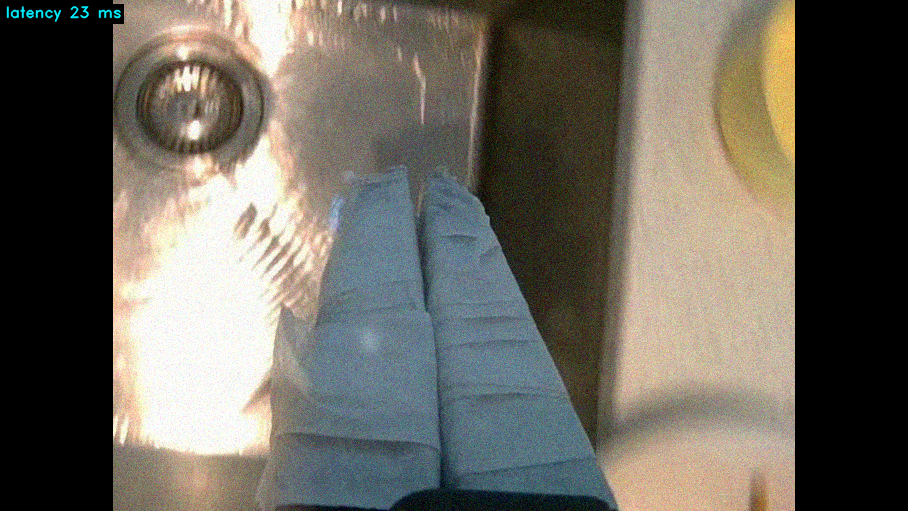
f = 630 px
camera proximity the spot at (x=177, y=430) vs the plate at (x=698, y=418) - The plate at (x=698, y=418).
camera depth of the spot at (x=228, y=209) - 48.8 centimetres.
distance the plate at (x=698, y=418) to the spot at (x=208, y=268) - 35.8 centimetres.
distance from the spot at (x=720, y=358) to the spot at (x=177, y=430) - 37.4 centimetres.
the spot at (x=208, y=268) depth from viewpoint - 48.1 centimetres.
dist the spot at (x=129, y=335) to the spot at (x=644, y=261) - 37.6 centimetres.
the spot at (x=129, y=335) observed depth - 45.9 centimetres.
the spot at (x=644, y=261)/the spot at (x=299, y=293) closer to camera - The spot at (x=644, y=261).
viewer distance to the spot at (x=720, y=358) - 31.6 centimetres.
